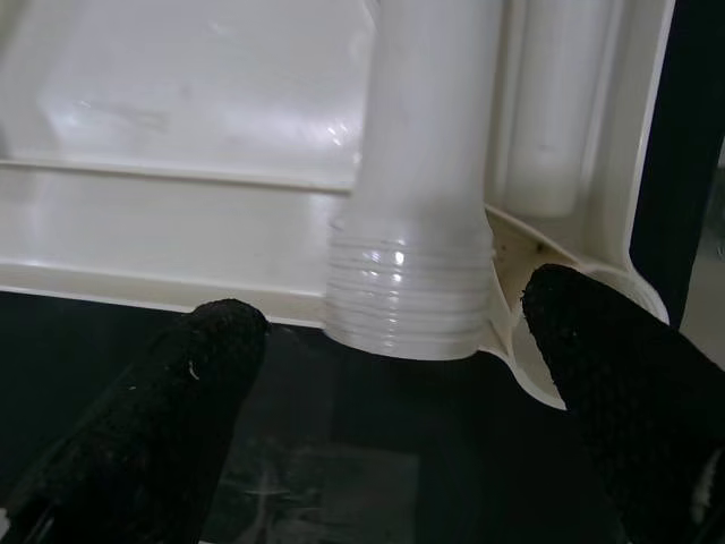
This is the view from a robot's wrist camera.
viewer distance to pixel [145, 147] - 8 in
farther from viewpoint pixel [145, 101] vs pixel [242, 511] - pixel [242, 511]
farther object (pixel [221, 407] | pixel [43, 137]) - pixel [43, 137]
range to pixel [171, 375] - 3 in
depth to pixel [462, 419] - 9 in
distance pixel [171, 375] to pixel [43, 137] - 8 in
